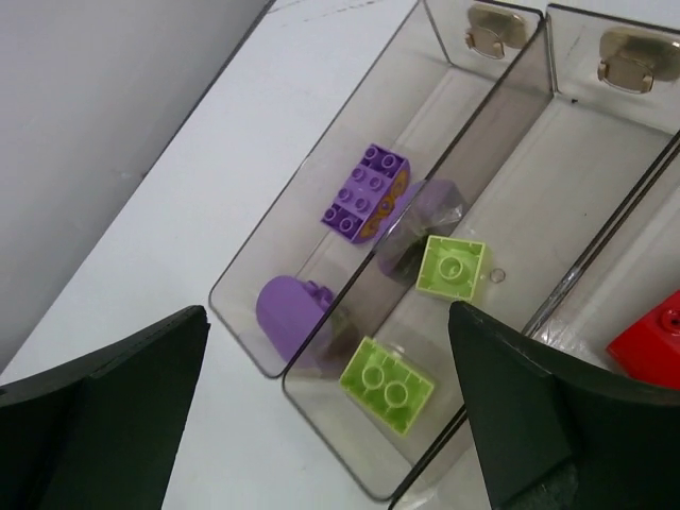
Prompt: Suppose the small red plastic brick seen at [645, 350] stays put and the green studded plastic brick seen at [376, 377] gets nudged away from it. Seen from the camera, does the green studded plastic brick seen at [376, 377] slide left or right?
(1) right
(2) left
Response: 2

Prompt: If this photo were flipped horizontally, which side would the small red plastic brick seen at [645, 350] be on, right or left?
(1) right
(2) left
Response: 2

